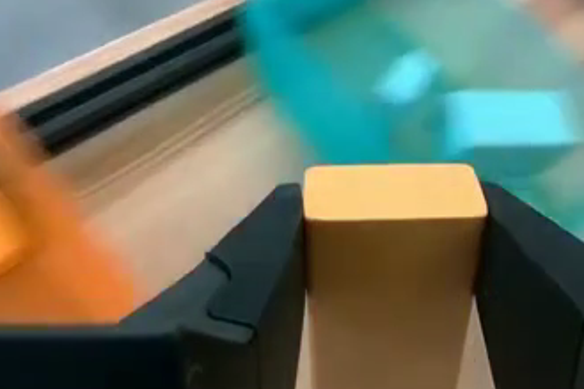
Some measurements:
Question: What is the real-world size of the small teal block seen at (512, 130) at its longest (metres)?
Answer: 0.065

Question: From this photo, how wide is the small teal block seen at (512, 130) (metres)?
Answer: 0.039

